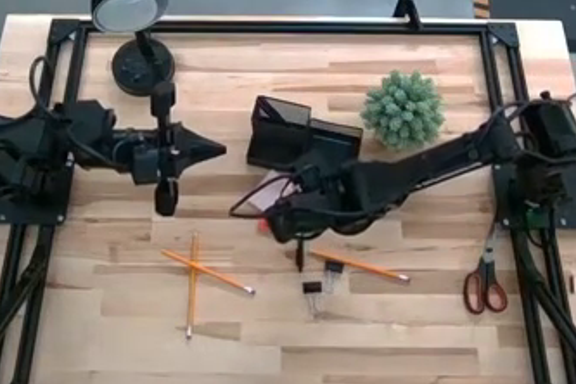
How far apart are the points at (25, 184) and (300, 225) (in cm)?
46.5
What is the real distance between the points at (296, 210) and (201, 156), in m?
0.156
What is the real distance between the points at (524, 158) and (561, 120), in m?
0.068
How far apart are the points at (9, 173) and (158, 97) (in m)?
0.323
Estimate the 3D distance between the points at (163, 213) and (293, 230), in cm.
18.7
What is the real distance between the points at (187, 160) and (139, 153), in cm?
9.0
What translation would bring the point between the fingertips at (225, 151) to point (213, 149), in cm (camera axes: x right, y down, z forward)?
-1.6, -0.3, -1.0
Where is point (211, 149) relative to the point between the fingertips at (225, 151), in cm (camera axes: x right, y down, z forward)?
-1.9, -0.3, -1.0
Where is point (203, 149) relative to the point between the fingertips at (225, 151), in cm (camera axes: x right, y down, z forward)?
-3.1, -0.3, -1.3
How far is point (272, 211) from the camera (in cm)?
86.7
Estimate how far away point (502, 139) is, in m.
0.660
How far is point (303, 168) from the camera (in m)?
0.862
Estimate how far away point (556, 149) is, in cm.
67.2
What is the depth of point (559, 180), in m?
0.869
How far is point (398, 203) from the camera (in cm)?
73.5
